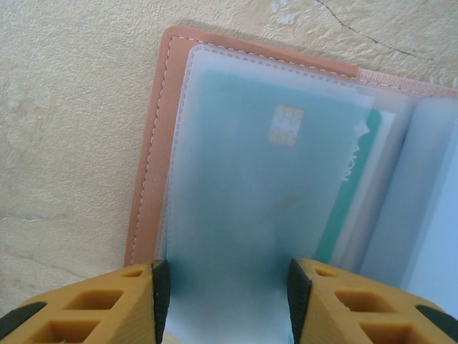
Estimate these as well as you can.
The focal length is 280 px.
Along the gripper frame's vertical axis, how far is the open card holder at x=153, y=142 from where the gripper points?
37 millimetres up.
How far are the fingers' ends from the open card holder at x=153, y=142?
50 millimetres.
